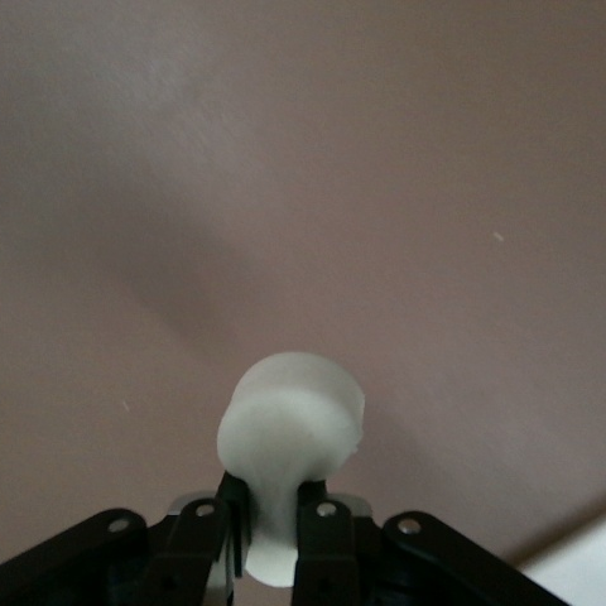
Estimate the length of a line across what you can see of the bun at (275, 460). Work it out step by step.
Physical size ≈ 3.0 cm
Opposite edges: (217, 432), (315, 480)
Apparent size = √((315 - 217)² + (480 - 432)²) = 109 px
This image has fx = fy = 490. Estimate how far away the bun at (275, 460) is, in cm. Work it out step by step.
Distance from the camera = focal length × physical size / apparent size = 490 × 3.0 / 109 = 13.5 cm
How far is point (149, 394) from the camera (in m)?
0.292
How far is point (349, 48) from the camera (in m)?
0.276
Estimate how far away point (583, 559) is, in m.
0.295
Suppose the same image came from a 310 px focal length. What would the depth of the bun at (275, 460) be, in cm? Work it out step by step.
Distance from the camera = focal length × physical size / apparent size = 310 × 3.0 / 109 = 8.5 cm
